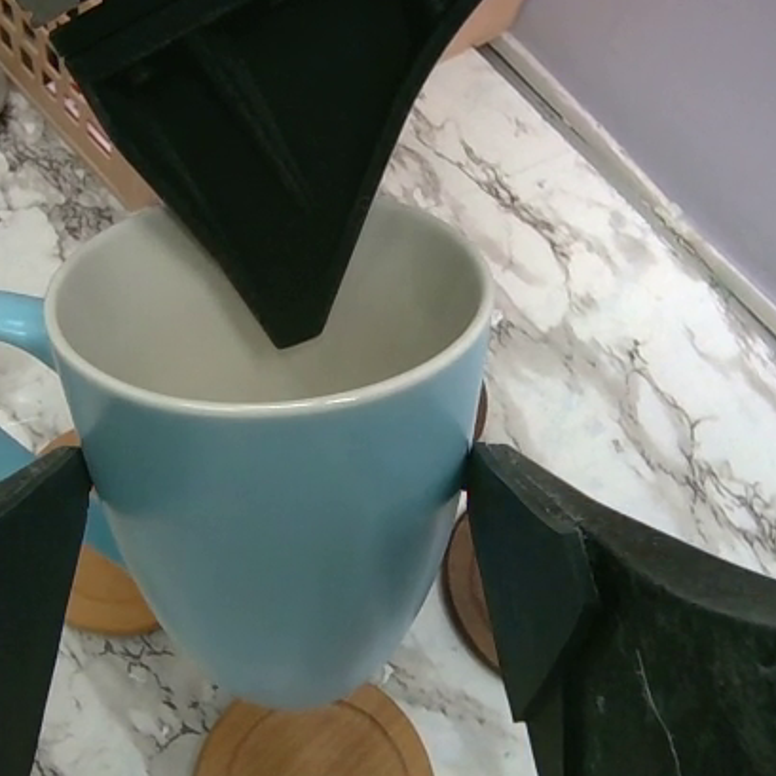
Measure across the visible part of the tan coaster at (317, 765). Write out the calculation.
Real size ~ 8.4 cm
Edges: (200, 751), (425, 751)
Size in pixels = 425 - 200 = 225 px
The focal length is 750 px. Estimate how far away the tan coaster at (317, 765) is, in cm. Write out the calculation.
Distance = focal length * real size / size in pixels = 750 * 8.4 / 225 = 28.0 cm
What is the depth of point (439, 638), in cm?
30.8
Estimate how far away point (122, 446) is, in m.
0.122
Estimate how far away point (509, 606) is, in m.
0.120
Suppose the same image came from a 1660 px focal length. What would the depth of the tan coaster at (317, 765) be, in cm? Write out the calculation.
Distance = focal length * real size / size in pixels = 1660 * 8.4 / 225 = 62.0 cm
